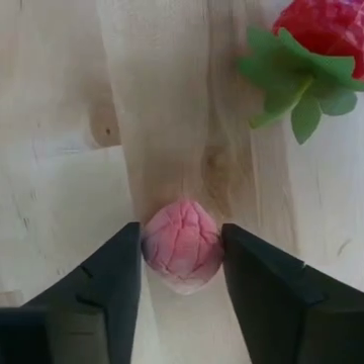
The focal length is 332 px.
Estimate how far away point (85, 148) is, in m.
0.110
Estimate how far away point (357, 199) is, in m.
0.126
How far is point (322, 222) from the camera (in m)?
0.126
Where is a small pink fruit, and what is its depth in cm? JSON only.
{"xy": [181, 243], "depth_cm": 10.0}
